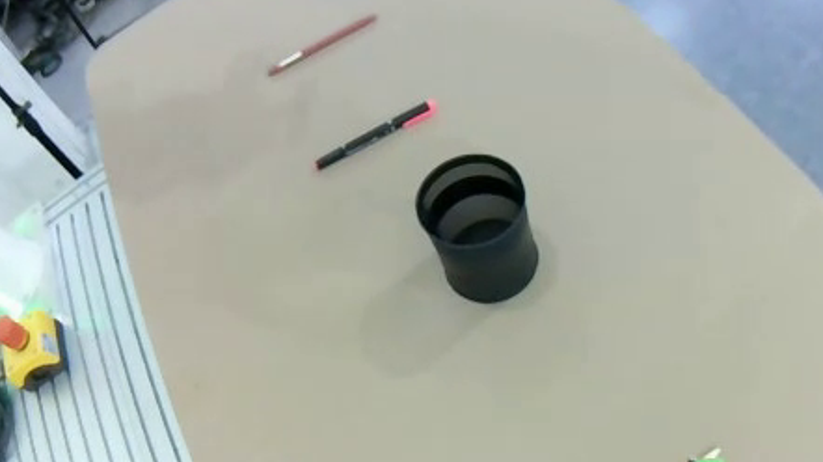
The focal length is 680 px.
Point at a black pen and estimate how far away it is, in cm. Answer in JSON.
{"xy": [423, 110], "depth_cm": 66.0}
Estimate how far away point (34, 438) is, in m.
0.731
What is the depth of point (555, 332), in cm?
54.5
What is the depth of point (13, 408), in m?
0.756
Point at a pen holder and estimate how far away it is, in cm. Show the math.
Position in the image: (473, 217)
Edges: (452, 161), (515, 296)
Apparent size = √((515 − 452)² + (296 − 161)²) = 149 px
Physical size ≈ 12.1 cm
Depth = focal length × physical size ÷ apparent size = 680 × 12.1 ÷ 149 = 55.2 cm
